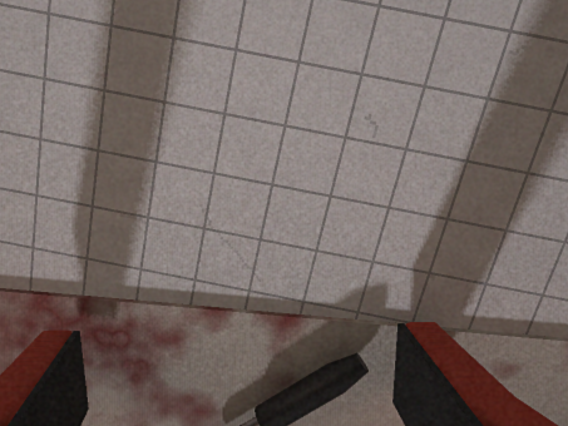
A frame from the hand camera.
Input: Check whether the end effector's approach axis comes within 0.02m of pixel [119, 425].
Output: no
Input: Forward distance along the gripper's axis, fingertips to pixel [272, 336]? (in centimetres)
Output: 0.5cm
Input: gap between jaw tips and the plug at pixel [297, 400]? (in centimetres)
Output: 1.5cm
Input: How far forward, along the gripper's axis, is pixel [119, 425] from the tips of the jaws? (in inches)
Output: 0.3in
